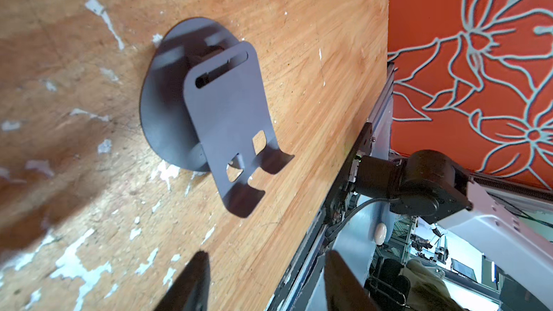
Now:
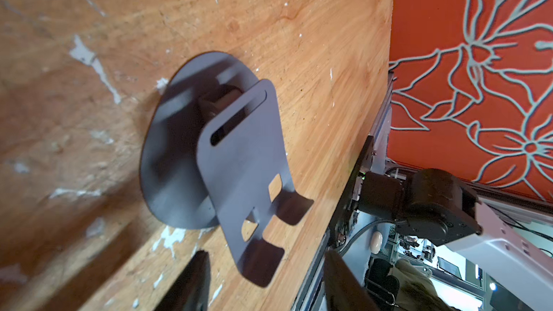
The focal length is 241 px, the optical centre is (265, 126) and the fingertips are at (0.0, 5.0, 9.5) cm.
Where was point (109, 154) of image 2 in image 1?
[115, 89]
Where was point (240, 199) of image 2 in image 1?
[224, 141]
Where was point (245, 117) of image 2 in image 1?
[228, 70]
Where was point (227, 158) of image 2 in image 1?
[211, 102]
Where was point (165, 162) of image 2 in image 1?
[161, 105]
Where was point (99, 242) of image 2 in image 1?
[108, 159]
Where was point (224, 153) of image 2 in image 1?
[209, 97]
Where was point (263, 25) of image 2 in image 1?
[248, 0]
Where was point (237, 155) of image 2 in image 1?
[221, 102]
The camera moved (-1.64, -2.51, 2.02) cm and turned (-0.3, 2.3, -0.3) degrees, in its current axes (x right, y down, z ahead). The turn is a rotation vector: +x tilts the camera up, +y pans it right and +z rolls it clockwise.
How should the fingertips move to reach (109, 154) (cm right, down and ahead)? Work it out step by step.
In image 1: (115, 89)
Lens distortion: small
Corrected for the turn = (115, 89) rotated by (0.3, -2.3, 0.3) degrees = (101, 86)
Shift in y = 86 - 154 = -68 px
Pixels from centre = 86 - 126 = -40 px
Depth = (focal length * move down - pixels from centre * move ahead) / shift = (241 * (-2.51) - (-40) * 2.02) / (-68) = (-604.91 - (-80.8)) / (-68) = -524.11 / (-68) = 7.7 cm
Right of the camera = (x - centre x) * depth / focal length = (109 - 265) * 7.7 / 241 = -5.0 cm
Down from the camera = (y - centre y) * depth / focal length = (154 - 126) * 7.7 / 241 = 0.9 cm
From the fingertips = (right, down, depth) - fingertips = (-5.0, 0.9, 7.7) - (0.0, 5.0, 9.5) = (-5.0, -4.1, -1.8) cm
Between the fingers? no
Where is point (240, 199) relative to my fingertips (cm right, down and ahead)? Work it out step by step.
In image 1: (224, 141)
Lens distortion: small
Corrected for the turn = (224, 141) rotated by (0.3, -2.3, 0.3) degrees = (214, 140)
Shift in y = 140 - 199 = -59 px
Pixels from centre = 140 - 126 = 14 px
Depth = (focal length * move down - pixels from centre * move ahead) / shift = (241 * (-2.51) - 14 * 2.02) / (-59) = (-604.91 - 28.28) / (-59) = -633.19 / (-59) = 10.7 cm
Right of the camera = (x - centre x) * depth / focal length = (240 - 265) * 10.7 / 241 = -1.1 cm
Down from the camera = (y - centre y) * depth / focal length = (199 - 126) * 10.7 / 241 = 3.2 cm
From the fingertips = (right, down, depth) - fingertips = (-1.1, 3.2, 10.7) - (0.0, 5.0, 9.5) = (-1.1, -1.8, 1.2) cm
Between the fingers? no
